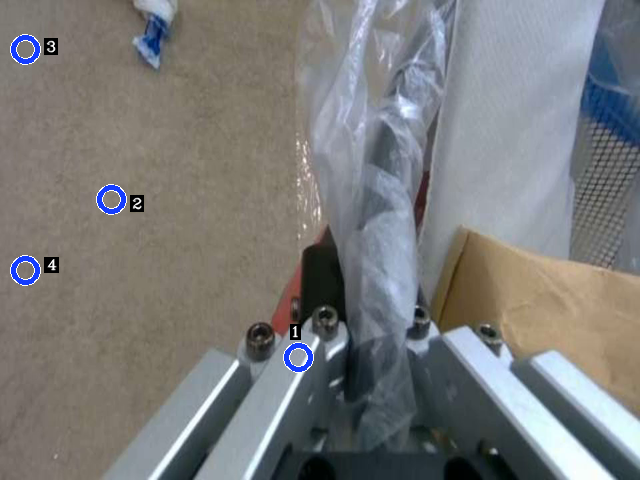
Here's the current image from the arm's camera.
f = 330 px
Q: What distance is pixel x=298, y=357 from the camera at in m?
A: 0.078 metres
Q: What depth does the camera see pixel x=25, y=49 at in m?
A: 0.501 metres
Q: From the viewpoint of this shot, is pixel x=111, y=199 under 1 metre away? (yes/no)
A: yes
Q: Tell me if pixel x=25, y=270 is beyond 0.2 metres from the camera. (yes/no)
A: yes
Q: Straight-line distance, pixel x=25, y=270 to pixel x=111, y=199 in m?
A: 0.115 metres
